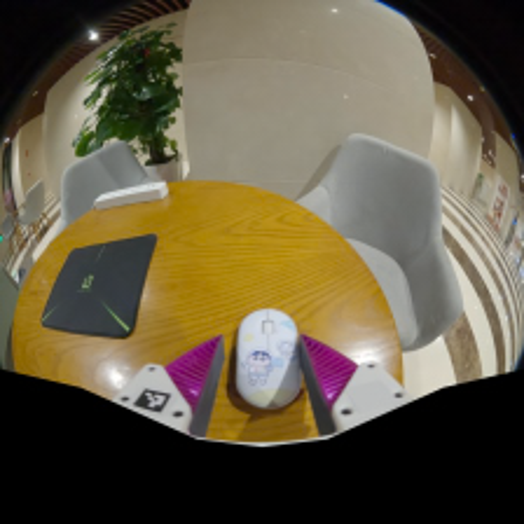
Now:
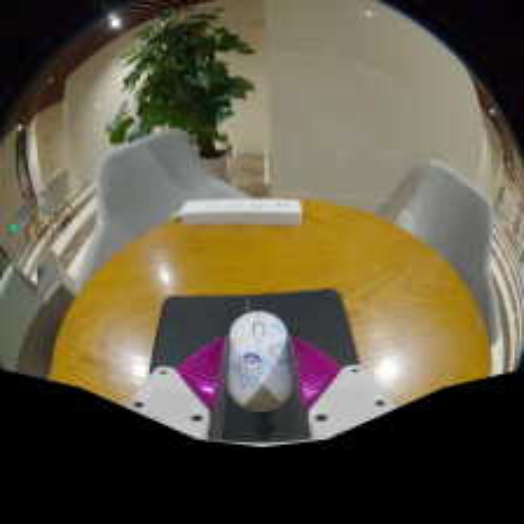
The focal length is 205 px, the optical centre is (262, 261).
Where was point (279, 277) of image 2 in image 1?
[127, 231]
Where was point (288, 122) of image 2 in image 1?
[199, 123]
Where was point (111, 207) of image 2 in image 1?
[70, 210]
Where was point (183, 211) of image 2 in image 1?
[97, 201]
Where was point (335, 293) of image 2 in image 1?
[154, 236]
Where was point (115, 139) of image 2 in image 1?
[79, 152]
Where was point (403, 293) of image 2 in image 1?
[218, 234]
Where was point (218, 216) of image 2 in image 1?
[114, 201]
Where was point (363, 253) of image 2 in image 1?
[199, 210]
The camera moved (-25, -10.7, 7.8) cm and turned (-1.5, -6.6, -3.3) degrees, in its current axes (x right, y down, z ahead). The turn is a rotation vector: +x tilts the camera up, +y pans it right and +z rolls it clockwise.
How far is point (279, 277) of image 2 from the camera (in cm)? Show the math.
Same point in image 1: (127, 231)
Lens distortion: too large to triangulate
Depth: about 29.3 cm
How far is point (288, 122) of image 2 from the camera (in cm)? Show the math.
Same point in image 1: (199, 123)
Lens distortion: too large to triangulate
Depth: about 62.5 cm
